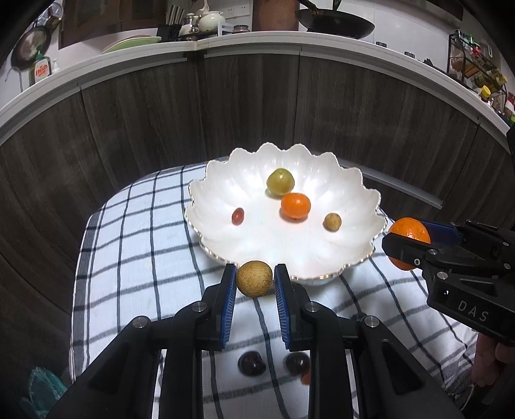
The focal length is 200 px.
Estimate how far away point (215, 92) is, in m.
0.60
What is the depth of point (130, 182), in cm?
51.9
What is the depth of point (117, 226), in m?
0.30
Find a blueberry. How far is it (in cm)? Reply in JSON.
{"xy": [251, 364], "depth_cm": 15.2}
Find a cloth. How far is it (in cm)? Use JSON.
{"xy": [142, 261], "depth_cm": 25.4}
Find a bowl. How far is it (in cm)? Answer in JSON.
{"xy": [315, 255], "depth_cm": 26.0}
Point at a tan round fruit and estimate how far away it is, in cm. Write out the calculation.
Position in the image: (254, 274)
Opposite edges: (254, 260), (254, 297)
Size in the image = 297 - 260 = 37 px
True size ≈ 2.2 cm
Distance = focal length · true size / size in the image = 200 · 2.2 / 37 = 11.9 cm
